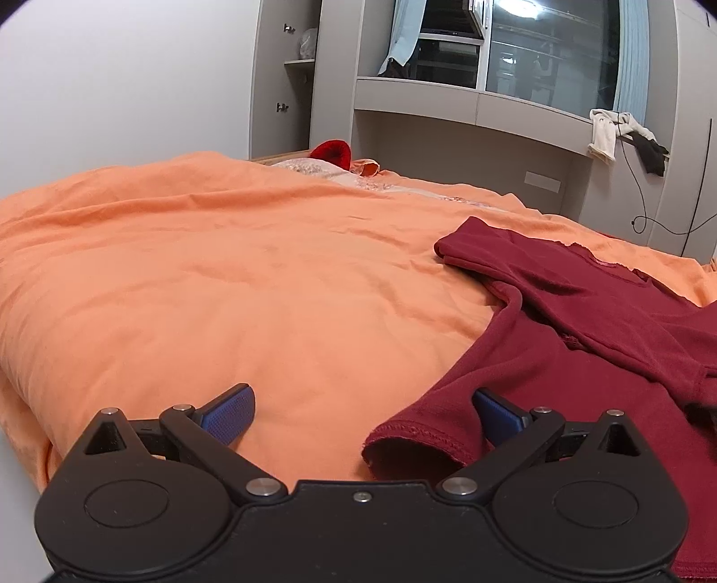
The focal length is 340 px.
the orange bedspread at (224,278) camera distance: 270 millimeters
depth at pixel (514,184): 1919 millimeters
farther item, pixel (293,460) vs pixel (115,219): pixel (115,219)
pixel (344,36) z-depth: 1403 millimeters
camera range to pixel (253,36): 1316 millimeters
